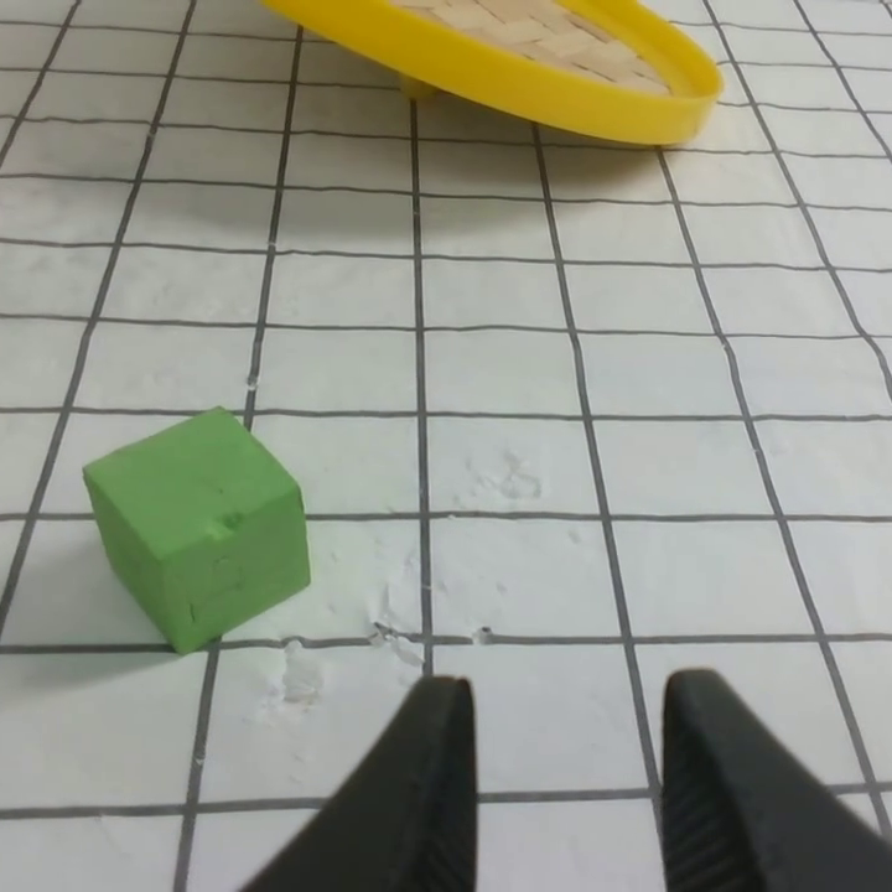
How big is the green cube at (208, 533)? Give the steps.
Actual size ≈ 4.6 cm
Opposite edges: (158, 433), (250, 617)
Apparent size = √((250 - 158)² + (617 - 433)²) = 206 px
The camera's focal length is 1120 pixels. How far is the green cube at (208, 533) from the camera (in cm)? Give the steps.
Distance from the camera = focal length × actual size / apparent size = 1120 × 4.6 / 206 = 25.0 cm
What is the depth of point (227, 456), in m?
0.248
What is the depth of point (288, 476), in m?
0.245
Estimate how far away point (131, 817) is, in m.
0.224
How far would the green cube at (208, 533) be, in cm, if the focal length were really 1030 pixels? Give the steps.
Distance from the camera = focal length × actual size / apparent size = 1030 × 4.6 / 206 = 23.0 cm
